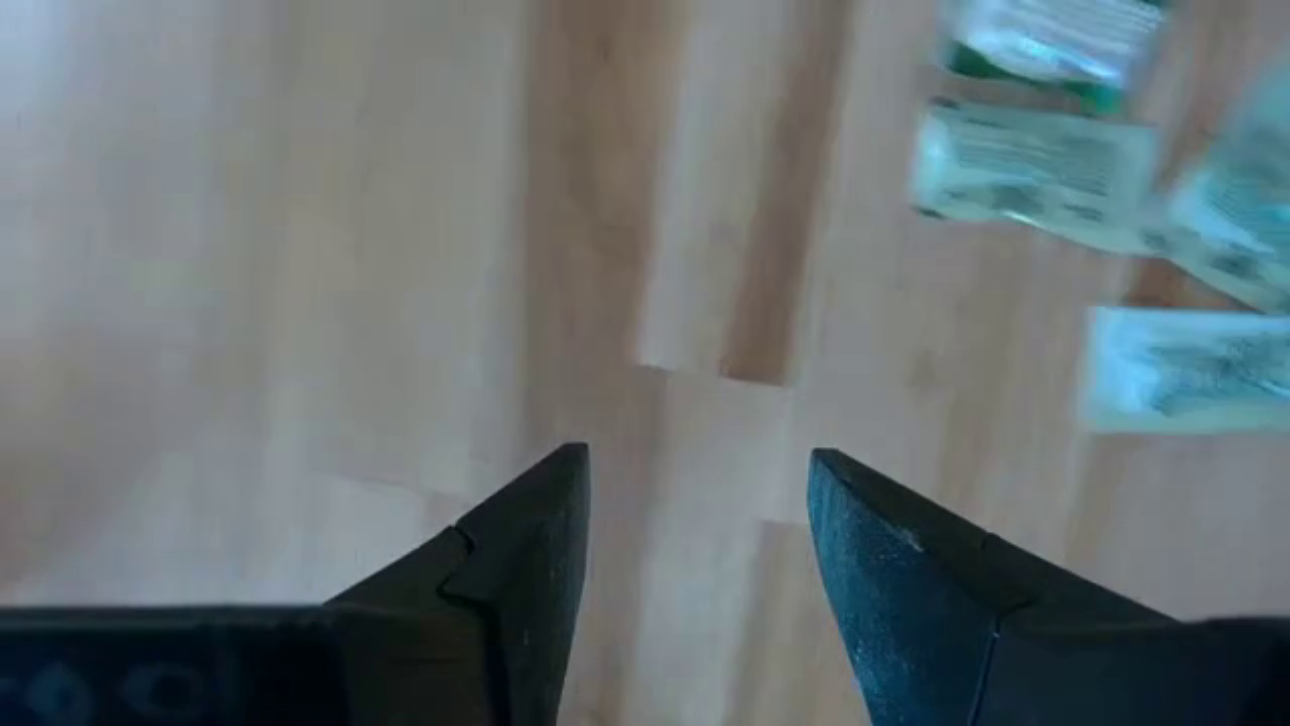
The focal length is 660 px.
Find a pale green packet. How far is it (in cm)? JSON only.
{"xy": [1045, 170], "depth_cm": 17.6}
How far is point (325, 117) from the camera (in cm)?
18.5
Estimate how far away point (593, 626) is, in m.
0.202
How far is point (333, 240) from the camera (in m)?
0.190
